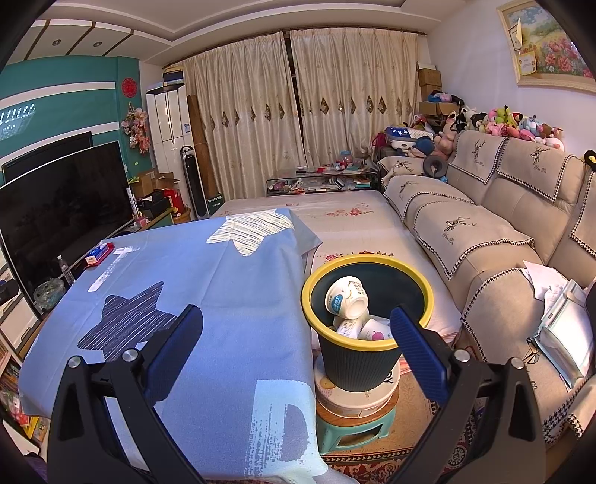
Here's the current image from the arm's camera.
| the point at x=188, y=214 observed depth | 8.0 feet. |
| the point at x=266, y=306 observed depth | 1.0 feet. |
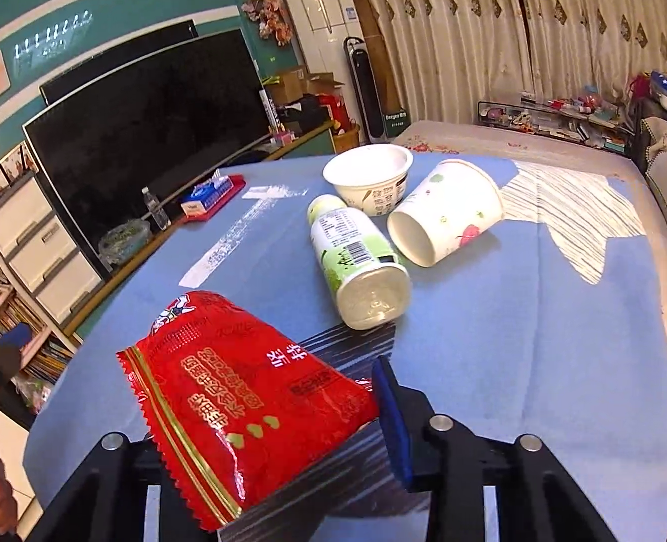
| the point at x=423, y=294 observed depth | 0.8 feet. |
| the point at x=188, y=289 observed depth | 1.0 feet. |
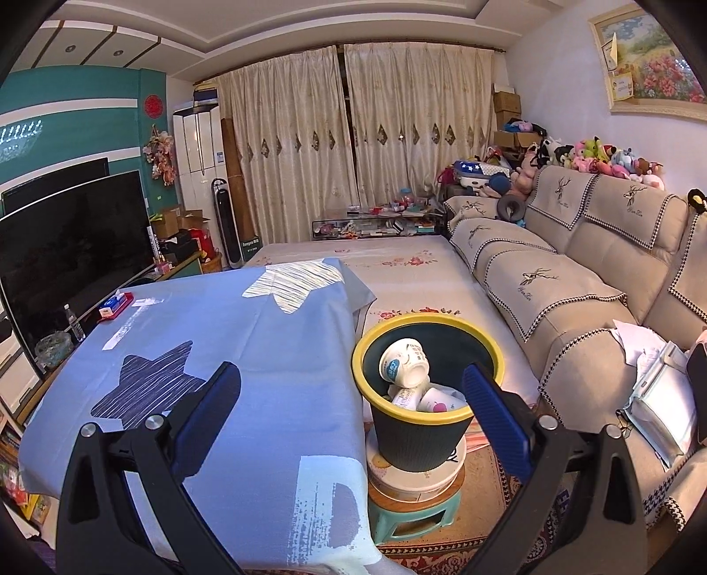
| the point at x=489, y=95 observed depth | 6.7 feet. |
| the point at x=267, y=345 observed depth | 1.2 feet. |
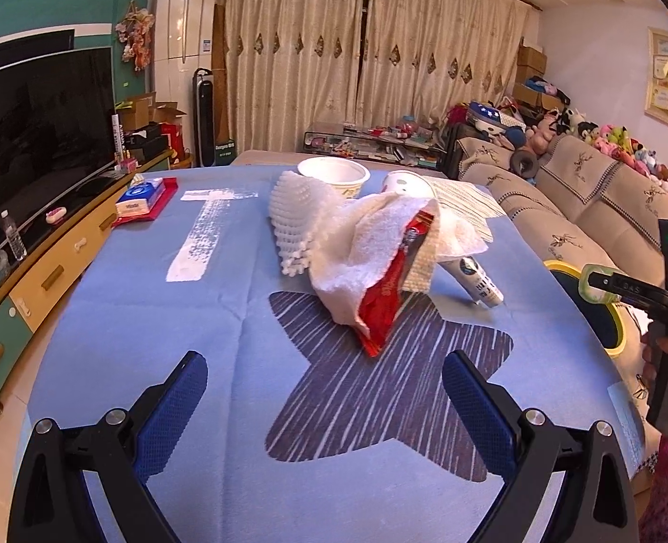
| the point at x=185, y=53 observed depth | 5.4 feet. |
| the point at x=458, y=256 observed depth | 0.8 feet. |
